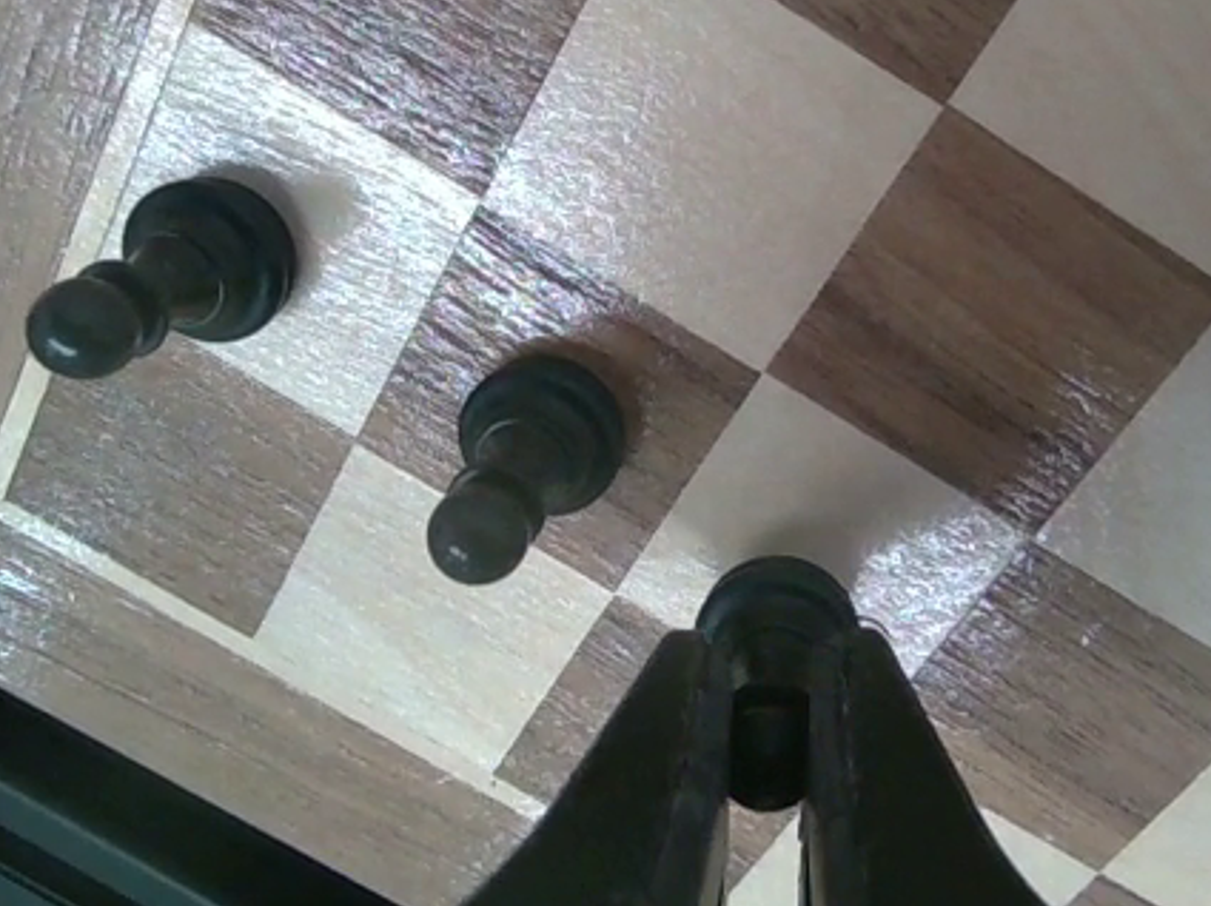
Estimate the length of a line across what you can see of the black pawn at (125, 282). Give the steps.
True span: about 2.3 cm
Opposite edges: (33, 308), (291, 237)
Span in the image = sqrt((291 - 33)^2 + (308 - 237)^2) = 268 px
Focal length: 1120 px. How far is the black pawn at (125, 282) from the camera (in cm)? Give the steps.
Depth = focal length * true span / span in the image = 1120 * 2.3 / 268 = 9.6 cm
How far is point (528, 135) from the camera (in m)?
0.10
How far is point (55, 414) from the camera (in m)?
0.12
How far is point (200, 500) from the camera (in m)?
0.12
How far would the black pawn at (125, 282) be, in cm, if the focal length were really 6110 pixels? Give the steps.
Depth = focal length * true span / span in the image = 6110 * 2.3 / 268 = 52.4 cm
